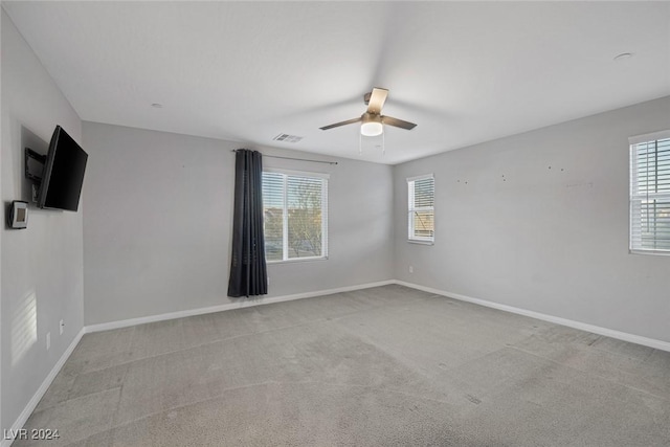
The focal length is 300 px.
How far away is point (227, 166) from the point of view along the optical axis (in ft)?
14.8

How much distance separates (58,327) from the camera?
2.68 meters

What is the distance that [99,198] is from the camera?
3.68 metres

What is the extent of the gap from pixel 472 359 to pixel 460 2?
289 centimetres

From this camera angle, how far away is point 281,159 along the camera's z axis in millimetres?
4949

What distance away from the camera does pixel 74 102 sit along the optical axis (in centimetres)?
306

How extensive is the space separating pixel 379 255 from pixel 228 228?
3096mm

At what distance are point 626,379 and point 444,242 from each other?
3.05 meters

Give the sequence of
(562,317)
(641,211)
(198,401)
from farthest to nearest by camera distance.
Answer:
(562,317) > (641,211) > (198,401)

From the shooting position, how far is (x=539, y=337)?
132 inches

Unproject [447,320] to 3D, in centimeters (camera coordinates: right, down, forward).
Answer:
(151, 130, 395)

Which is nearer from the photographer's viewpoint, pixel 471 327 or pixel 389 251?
pixel 471 327

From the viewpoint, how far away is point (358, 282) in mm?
5859

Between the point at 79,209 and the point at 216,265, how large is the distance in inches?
68.6

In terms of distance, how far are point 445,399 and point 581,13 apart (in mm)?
2721

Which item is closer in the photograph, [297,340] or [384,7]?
[384,7]

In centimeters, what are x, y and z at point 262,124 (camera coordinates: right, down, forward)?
(-93, -127, 377)

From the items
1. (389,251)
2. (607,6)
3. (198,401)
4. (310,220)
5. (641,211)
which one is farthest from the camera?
(389,251)

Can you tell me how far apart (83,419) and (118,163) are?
293 cm

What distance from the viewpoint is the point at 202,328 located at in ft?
12.2

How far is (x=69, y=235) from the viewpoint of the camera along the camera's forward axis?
3.07 m

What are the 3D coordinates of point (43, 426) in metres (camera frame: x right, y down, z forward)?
(-1.91, 1.33, 1.93)

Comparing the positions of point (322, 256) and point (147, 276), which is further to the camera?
point (322, 256)
